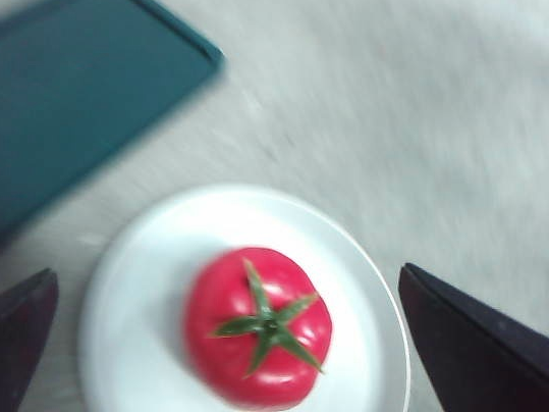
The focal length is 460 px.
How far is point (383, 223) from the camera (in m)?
0.344
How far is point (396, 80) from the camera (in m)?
0.437
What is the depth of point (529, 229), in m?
0.367
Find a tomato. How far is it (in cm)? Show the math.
Pixel: (258, 322)
Edges: (187, 299), (324, 357)
Span in pixels = sqrt((324 - 187)**2 + (357 - 299)**2) = 149 px
Real span ~ 7.4 cm
Depth = focal length * real span / span in pixels = 460 * 7.4 / 149 = 22.8 cm
